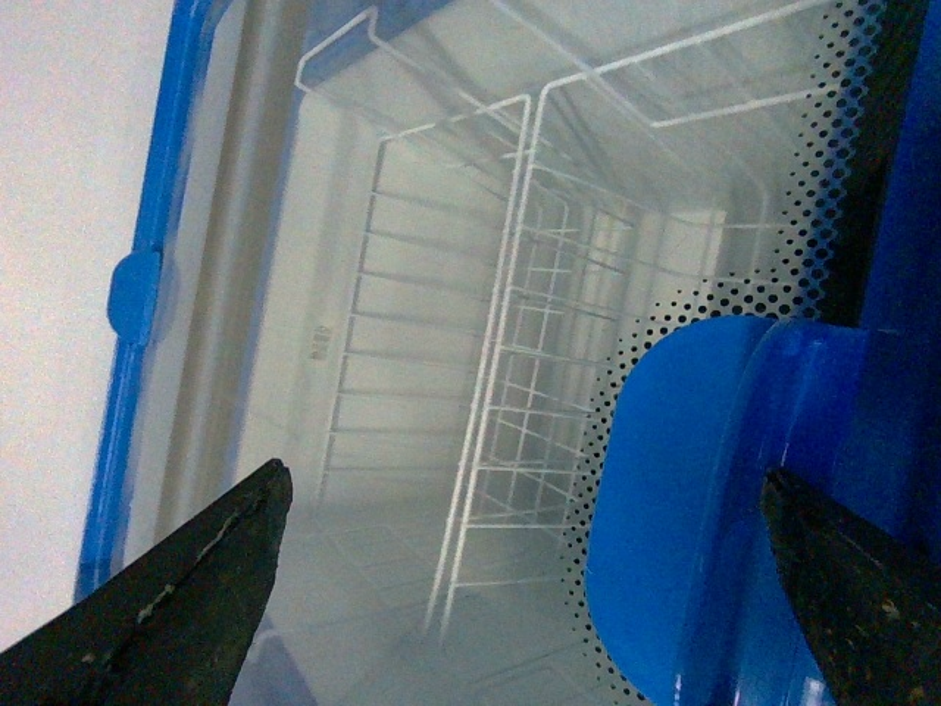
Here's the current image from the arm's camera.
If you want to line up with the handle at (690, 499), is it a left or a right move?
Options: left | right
right

